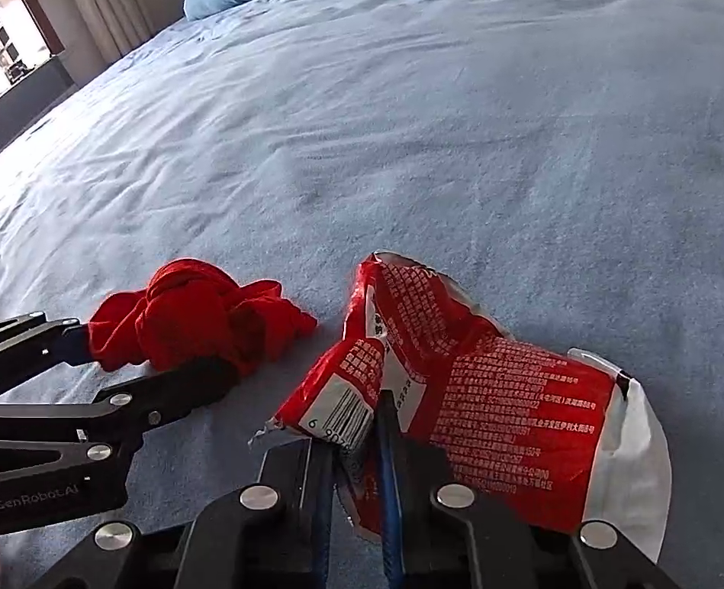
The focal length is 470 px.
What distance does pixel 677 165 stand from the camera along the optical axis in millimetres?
179

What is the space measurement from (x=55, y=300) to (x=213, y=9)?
1.488 m

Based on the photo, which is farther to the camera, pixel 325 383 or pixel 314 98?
pixel 314 98

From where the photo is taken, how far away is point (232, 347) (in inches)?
6.70

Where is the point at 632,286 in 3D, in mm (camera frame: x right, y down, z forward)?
(98, -3, 149)

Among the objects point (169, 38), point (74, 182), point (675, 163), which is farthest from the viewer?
point (169, 38)

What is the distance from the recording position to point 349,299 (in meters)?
0.189

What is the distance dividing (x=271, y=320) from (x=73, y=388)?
0.430ft

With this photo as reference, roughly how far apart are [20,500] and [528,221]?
20.6 centimetres

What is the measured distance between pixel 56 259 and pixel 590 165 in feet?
1.307

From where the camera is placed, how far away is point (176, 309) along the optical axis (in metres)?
0.162

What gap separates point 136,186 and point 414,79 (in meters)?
0.254

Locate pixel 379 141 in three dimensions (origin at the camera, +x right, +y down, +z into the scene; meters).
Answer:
(0.011, -0.091, 0.271)

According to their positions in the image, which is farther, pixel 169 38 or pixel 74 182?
pixel 169 38

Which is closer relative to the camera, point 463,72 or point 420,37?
point 463,72

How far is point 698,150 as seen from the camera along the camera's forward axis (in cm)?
18.1

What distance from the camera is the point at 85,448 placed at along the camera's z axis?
4.33 inches

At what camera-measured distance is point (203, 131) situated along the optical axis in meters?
0.404

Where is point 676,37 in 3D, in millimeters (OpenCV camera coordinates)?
(250, -200, 266)

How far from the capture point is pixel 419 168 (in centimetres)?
23.8

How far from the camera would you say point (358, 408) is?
10.7 centimetres

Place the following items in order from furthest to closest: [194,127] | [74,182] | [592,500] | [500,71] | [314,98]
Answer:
[74,182], [194,127], [314,98], [500,71], [592,500]
